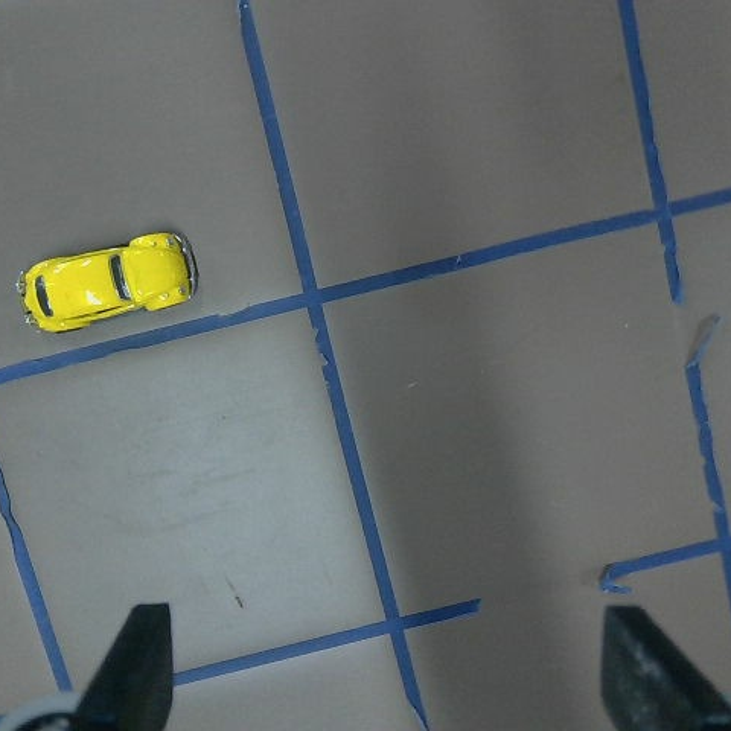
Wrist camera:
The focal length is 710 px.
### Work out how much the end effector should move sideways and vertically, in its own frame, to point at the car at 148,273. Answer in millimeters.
127 mm left / 84 mm up

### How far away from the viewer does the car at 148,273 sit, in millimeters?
444 mm

